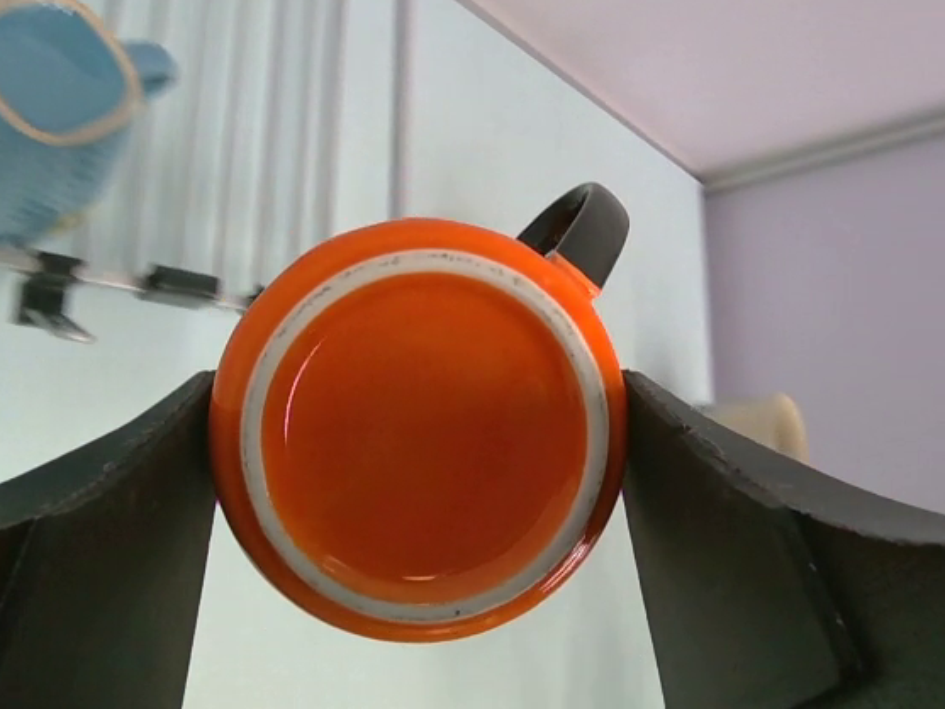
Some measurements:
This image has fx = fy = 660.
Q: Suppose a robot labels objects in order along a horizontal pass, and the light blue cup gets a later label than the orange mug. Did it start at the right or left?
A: right
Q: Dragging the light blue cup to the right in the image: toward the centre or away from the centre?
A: toward the centre
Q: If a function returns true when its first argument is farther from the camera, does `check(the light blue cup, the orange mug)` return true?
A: yes
